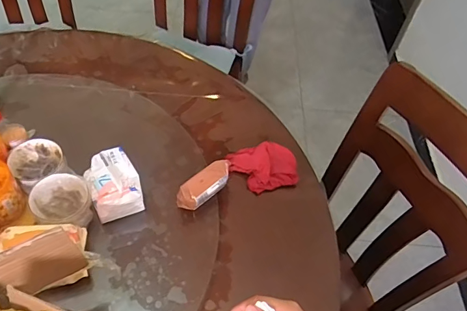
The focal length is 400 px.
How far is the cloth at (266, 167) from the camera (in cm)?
91.9
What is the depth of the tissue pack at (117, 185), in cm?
80.4
